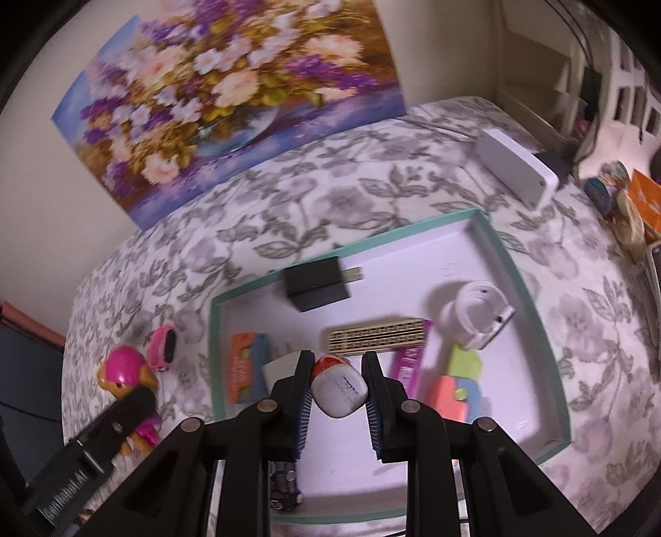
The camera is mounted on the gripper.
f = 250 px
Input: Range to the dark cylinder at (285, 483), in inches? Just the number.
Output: 6.5
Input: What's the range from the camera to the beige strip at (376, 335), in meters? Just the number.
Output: 0.195
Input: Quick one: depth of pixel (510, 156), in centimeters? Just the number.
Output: 20.9
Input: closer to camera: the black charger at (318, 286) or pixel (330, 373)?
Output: pixel (330, 373)
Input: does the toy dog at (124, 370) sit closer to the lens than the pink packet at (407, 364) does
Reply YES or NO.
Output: YES
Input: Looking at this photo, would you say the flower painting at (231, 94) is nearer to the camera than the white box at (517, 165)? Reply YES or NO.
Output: NO
